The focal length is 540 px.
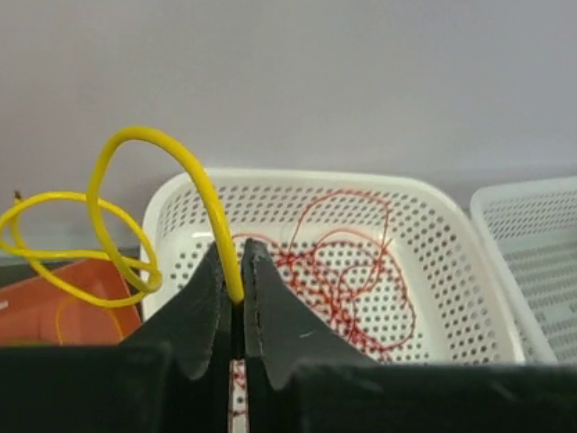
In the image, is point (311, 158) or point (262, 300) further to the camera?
point (311, 158)

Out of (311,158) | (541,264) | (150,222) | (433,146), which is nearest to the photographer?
(150,222)

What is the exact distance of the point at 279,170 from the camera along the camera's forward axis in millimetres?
524

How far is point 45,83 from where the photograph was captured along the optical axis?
0.333m

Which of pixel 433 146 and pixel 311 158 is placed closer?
pixel 311 158

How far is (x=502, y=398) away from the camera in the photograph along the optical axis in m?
0.034

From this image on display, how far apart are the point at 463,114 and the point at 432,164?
8.9 centimetres

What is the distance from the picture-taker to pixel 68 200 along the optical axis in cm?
46.3

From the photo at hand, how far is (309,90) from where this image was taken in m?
0.425

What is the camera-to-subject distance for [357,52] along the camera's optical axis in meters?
0.398

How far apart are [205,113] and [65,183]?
0.137 meters

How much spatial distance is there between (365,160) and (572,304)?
1.205 feet

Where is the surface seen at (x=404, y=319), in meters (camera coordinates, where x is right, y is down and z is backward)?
(0.123, 0.110, -0.604)

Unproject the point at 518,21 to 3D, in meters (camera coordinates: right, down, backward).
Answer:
(0.174, -0.149, -0.420)

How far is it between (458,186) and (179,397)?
26.37 inches

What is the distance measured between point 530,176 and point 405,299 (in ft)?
0.819

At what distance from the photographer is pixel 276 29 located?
1.159 feet

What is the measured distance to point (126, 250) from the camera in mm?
532

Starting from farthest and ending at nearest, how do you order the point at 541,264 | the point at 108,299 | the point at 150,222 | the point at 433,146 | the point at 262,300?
the point at 541,264
the point at 433,146
the point at 108,299
the point at 150,222
the point at 262,300

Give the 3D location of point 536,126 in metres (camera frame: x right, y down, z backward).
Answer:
(0.261, -0.096, -0.594)

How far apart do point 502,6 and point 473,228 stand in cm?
25.1

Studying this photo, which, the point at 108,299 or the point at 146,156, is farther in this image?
the point at 108,299

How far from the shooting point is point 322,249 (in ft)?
1.972
